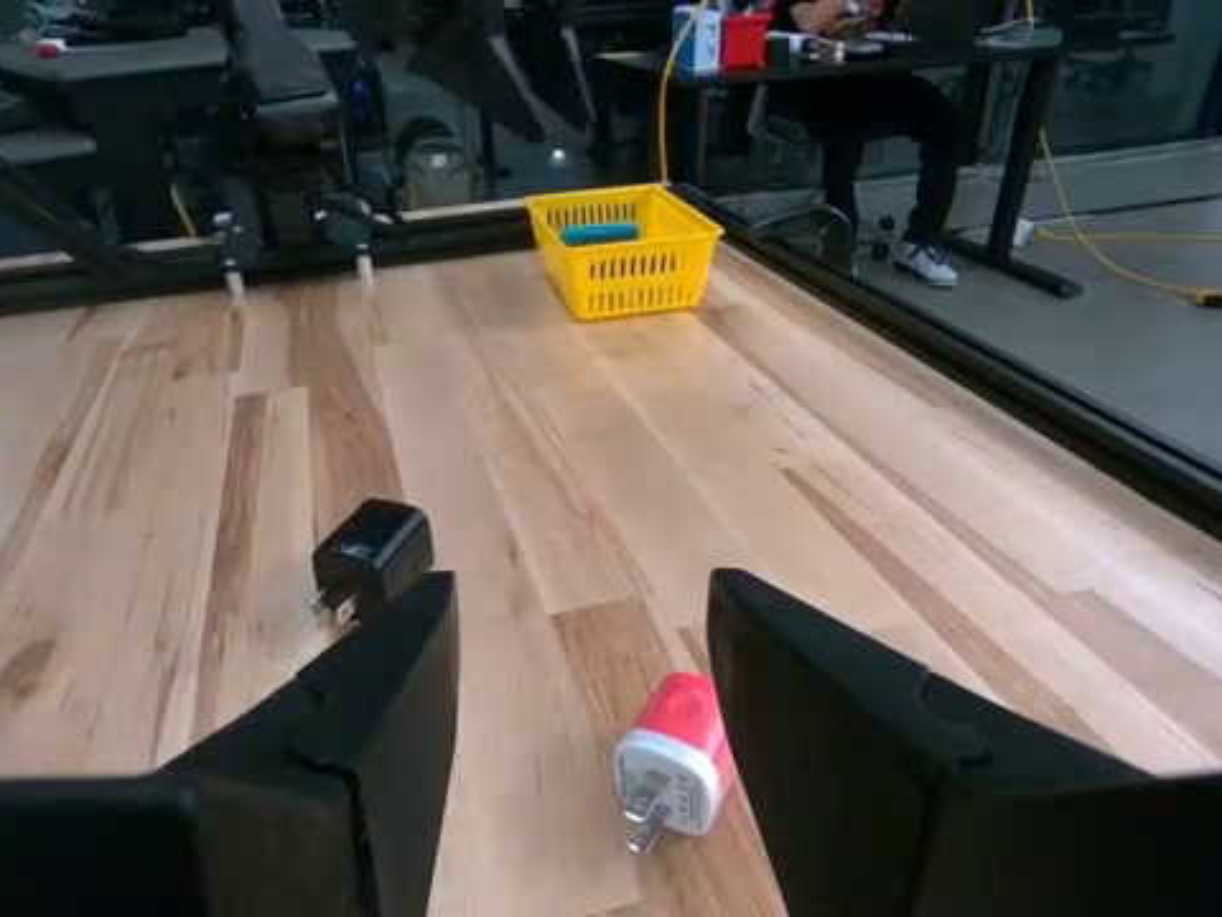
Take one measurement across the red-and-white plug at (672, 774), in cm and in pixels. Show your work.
Real span ≈ 3.8 cm
Opposite edges: (653, 697), (688, 835)
Span in the image = √((688 - 653)² + (835 - 697)²) = 142 px
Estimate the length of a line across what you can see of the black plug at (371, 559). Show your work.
Real span ≈ 5.6 cm
Opposite edges: (318, 613), (419, 512)
Span in the image = √((419 - 318)² + (613 - 512)²) = 143 px
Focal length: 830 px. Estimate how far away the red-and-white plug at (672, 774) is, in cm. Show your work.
Depth = focal length × real span / span in the image = 830 × 3.8 / 142 = 22.2 cm
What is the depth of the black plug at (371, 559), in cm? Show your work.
Depth = focal length × real span / span in the image = 830 × 5.6 / 143 = 32.5 cm
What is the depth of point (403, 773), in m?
0.072
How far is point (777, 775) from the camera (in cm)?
8.5
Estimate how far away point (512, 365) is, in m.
0.543
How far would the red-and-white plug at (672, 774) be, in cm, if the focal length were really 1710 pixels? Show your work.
Depth = focal length × real span / span in the image = 1710 × 3.8 / 142 = 45.8 cm
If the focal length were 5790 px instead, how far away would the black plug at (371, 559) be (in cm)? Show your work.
Depth = focal length × real span / span in the image = 5790 × 5.6 / 143 = 226.7 cm
